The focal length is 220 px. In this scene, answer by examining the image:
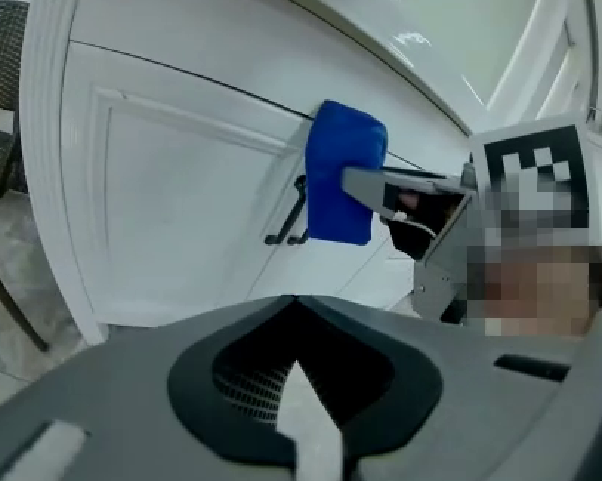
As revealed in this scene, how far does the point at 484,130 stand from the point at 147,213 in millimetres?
536

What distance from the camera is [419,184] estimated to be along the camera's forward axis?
0.138m

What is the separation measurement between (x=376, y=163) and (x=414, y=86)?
13.4 cm

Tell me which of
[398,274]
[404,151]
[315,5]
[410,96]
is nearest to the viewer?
[315,5]

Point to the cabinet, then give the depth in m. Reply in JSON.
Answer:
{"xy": [172, 210], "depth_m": 0.248}

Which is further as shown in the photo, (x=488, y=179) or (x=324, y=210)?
(x=324, y=210)

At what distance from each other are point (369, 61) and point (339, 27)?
54 mm

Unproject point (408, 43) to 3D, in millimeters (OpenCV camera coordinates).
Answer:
(110, -187, 151)

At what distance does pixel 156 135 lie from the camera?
0.176 metres

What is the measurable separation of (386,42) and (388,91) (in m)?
0.072

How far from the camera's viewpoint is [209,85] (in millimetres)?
158

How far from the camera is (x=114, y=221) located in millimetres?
230

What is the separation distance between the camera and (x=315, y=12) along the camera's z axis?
0.420 feet

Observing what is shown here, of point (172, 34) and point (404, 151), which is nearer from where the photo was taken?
point (172, 34)

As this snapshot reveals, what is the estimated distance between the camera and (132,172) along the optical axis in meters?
0.195

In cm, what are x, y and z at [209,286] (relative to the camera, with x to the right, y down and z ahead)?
(-16.1, 8.5, 38.6)

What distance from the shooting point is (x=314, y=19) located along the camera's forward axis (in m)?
0.137

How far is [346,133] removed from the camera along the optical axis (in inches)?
7.69
